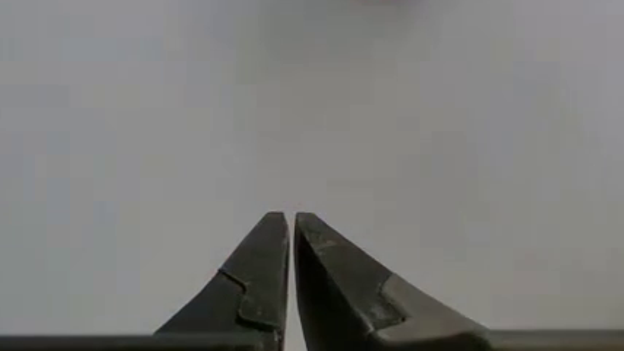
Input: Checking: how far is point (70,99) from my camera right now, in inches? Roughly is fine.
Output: I'd estimate 10 inches.
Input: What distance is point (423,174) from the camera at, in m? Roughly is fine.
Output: Point (423,174) sits about 0.23 meters away.
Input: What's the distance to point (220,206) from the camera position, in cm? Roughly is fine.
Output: About 25 centimeters from the camera.
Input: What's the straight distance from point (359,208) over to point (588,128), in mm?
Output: The distance is about 104 millimeters.
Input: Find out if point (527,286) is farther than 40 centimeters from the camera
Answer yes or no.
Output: no
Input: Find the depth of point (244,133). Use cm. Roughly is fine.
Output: Around 25 centimeters.
